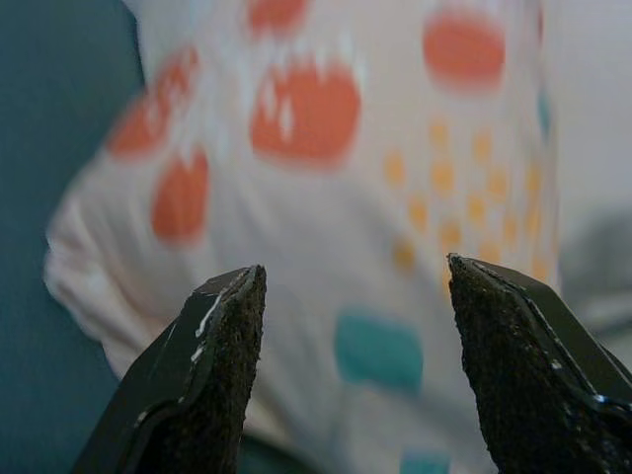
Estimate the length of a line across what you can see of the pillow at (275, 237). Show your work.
Physical span: about 32.4 cm
Edges: (48, 237), (555, 237)
Span in the image = 555 - 48 = 507 px
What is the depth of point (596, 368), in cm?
6.1
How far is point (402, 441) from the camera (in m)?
0.226
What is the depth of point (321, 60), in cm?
23.5
